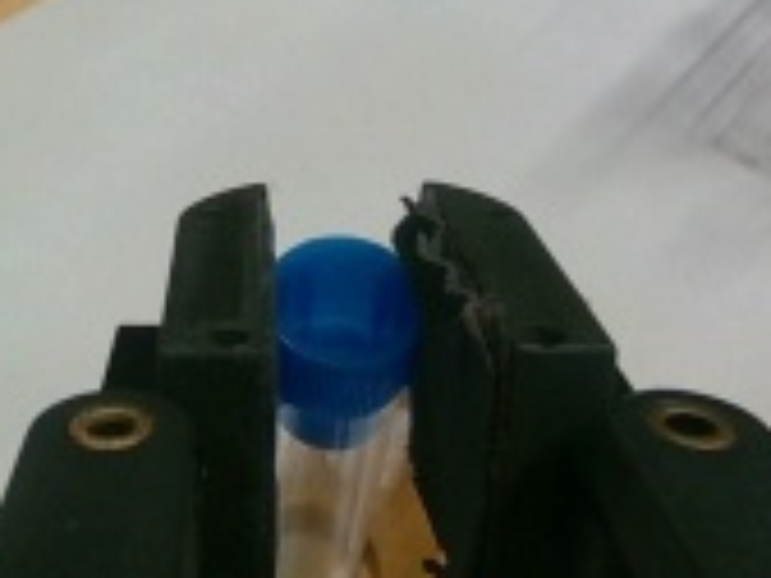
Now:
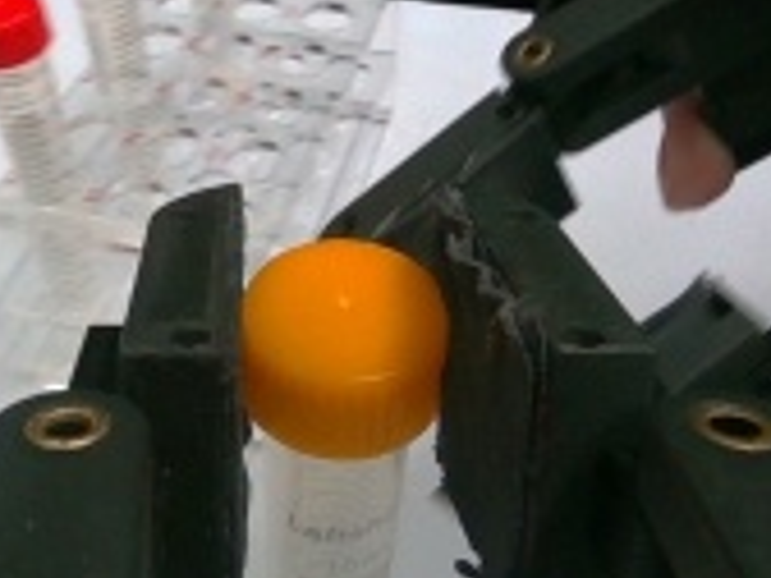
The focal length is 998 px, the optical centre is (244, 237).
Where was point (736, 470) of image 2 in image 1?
on the gripper
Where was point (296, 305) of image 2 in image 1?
moved
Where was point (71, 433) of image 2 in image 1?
on the gripper
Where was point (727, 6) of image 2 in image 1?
out of view
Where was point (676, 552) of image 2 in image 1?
on the gripper
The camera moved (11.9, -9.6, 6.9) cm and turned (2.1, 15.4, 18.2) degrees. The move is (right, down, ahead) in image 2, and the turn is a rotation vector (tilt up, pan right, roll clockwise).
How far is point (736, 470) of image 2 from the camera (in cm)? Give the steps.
Match in image 1: it moves with the camera, so can't triangulate
Depth ≈ 6.4 cm
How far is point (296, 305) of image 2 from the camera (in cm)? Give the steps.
Match in image 1: it moved, so can't triangulate
Depth ≈ 8.8 cm
